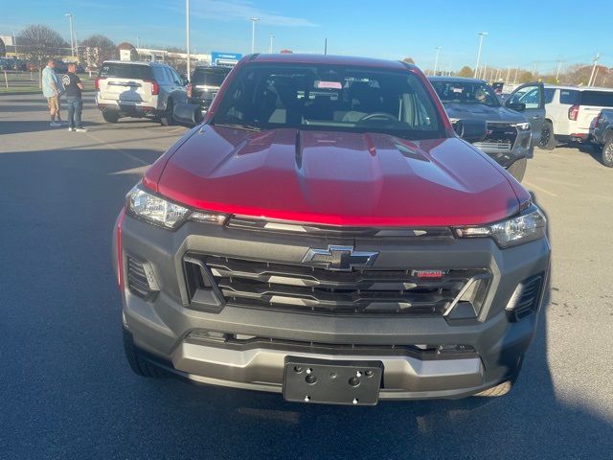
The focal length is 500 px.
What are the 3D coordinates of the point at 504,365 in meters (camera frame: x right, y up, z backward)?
(0.91, -0.62, -2.31)

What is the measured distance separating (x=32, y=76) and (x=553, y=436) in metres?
46.9

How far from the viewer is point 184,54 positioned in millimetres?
74500

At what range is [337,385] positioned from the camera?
2080 mm

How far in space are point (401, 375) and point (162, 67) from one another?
51.4 ft

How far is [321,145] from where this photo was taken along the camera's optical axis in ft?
9.48

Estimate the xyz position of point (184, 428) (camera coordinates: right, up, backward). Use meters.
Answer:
(-0.63, -1.03, -2.60)

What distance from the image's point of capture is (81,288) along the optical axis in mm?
4102

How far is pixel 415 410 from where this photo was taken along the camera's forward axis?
2822 millimetres

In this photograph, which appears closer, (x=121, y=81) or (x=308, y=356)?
(x=308, y=356)

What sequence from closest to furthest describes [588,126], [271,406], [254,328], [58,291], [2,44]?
[254,328] → [271,406] → [58,291] → [588,126] → [2,44]

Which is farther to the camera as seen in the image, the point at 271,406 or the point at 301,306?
the point at 271,406

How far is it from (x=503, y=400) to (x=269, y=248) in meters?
1.85

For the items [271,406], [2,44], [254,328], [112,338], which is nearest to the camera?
[254,328]

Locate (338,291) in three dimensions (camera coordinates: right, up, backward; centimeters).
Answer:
(14, -26, -211)

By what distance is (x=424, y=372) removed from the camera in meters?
2.11

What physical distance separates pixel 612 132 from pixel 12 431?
46.8 ft

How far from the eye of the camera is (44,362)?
3.09 metres

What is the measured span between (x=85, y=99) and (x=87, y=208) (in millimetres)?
22789

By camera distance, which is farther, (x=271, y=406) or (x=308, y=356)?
(x=271, y=406)

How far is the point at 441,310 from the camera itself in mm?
2152

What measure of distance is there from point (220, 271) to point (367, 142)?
4.61 ft

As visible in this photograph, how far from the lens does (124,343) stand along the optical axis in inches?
99.6
